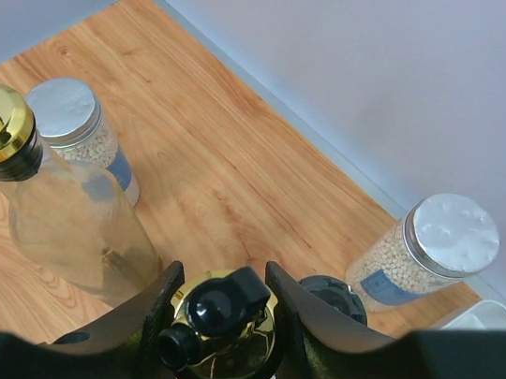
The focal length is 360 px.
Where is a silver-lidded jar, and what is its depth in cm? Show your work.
Position in the image: (445, 240)
Endpoints: (399, 220), (443, 286)
Size in pixels = sqrt((443 - 399)^2 + (286 - 220)^2) = 79 px
Real size ≈ 5.4 cm
Distance from the camera = focal length * real size / size in pixels = 360 * 5.4 / 79 = 24.6 cm
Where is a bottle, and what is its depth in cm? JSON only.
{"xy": [75, 225], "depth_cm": 18.8}
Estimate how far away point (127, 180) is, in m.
0.363
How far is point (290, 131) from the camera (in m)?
0.445
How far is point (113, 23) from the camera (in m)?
0.516
